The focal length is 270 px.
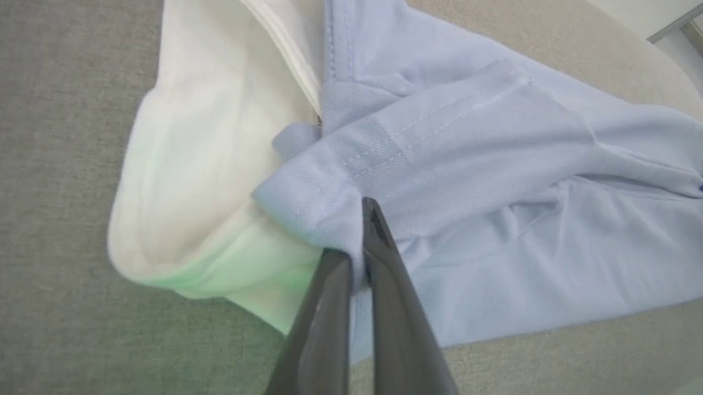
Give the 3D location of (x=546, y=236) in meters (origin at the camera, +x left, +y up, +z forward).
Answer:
(-0.120, -0.030, 0.160)

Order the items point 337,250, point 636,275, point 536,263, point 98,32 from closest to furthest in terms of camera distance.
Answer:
point 337,250 → point 98,32 → point 536,263 → point 636,275

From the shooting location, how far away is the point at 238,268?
0.281 ft

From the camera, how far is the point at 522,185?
5.05 inches

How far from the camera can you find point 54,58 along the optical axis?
10.3 centimetres

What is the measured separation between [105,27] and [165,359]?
0.464 ft

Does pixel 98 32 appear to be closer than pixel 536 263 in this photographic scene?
Yes

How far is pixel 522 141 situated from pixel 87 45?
0.199 meters

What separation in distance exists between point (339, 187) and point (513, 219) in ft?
0.367

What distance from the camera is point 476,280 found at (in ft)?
0.459

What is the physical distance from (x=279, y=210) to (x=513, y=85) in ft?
0.426

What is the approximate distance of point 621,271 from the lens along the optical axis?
18.0cm

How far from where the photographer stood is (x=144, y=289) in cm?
9.5

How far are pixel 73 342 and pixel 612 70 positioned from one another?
0.460 meters

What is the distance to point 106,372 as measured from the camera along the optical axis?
8.6 cm

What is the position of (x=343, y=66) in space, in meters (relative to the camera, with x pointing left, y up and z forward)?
(0.003, 0.053, 0.116)

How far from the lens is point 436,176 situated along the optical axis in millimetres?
115

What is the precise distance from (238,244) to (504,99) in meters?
0.132

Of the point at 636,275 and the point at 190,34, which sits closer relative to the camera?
the point at 190,34

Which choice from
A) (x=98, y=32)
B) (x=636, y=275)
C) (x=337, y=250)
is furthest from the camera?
(x=636, y=275)

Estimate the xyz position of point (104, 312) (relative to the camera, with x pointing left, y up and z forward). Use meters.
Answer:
(0.086, -0.044, 0.090)

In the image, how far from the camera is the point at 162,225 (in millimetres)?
99

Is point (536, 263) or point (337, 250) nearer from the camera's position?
point (337, 250)
